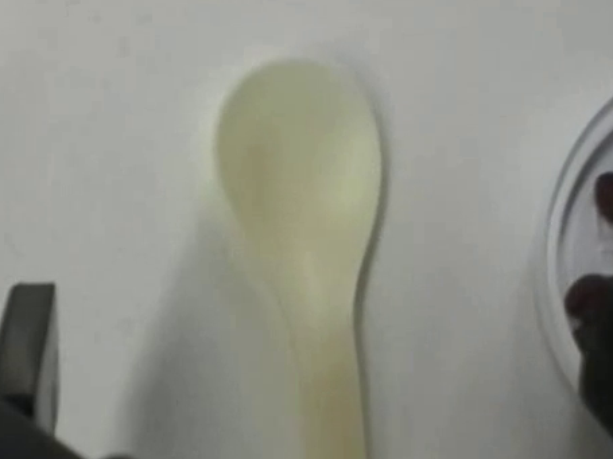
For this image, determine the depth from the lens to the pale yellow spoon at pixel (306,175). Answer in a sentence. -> From the viewpoint of this photo, the pale yellow spoon at pixel (306,175) is 21.4 cm away.
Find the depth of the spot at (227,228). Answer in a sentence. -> The distance between the lens and the spot at (227,228) is 20.9 cm.
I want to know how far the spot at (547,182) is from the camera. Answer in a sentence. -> In camera coordinates, the spot at (547,182) has a depth of 23.1 cm.
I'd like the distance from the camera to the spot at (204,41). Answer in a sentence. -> The spot at (204,41) lies at roughly 20.9 cm from the camera.
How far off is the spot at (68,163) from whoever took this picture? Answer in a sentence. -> The distance between the lens and the spot at (68,163) is 19.9 cm.
